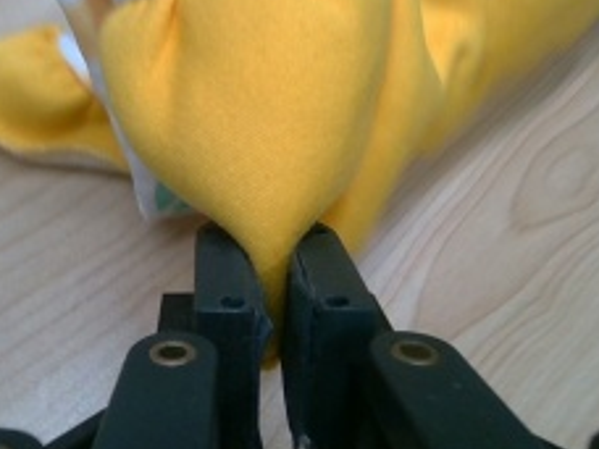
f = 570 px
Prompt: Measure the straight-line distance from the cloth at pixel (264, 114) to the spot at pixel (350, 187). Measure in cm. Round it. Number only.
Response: 3

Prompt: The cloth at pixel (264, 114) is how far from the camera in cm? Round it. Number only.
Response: 9

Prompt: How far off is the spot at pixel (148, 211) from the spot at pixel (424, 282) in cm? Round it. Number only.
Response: 8

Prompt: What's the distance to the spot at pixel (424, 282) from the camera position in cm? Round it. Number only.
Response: 17

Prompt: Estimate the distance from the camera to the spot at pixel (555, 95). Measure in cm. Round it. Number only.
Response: 22

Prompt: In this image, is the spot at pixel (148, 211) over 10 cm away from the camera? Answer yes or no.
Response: yes

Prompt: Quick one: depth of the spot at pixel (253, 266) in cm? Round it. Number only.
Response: 9

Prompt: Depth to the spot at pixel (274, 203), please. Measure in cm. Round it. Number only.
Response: 9

